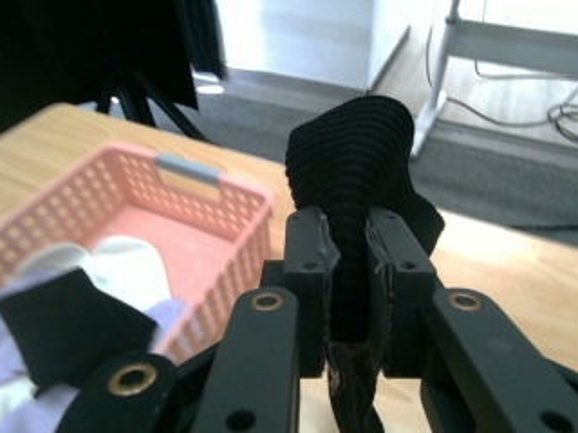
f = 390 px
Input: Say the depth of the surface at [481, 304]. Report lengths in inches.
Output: Looks like 2.7 inches.
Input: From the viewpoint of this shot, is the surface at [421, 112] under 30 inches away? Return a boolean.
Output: False
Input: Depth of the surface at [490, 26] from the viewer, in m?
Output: 1.301 metres, roughly.
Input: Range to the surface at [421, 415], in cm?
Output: About 29.4 centimetres from the camera.
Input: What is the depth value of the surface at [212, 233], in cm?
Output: About 43.1 centimetres from the camera.
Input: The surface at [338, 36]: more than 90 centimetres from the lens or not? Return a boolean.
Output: True
